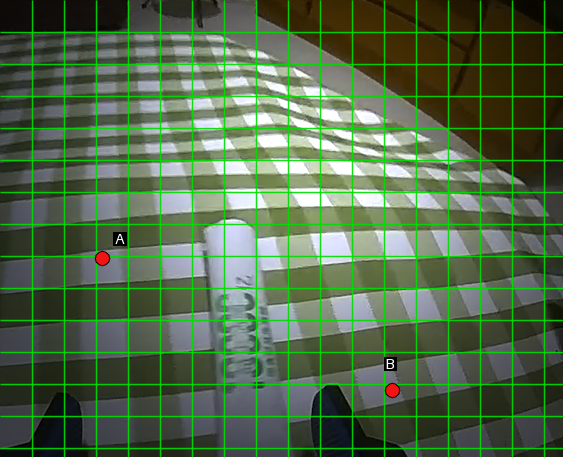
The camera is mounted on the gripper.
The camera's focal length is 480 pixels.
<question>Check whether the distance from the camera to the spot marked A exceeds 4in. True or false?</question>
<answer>true</answer>
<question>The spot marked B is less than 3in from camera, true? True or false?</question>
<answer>false</answer>
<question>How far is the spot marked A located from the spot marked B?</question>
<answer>4.2in</answer>
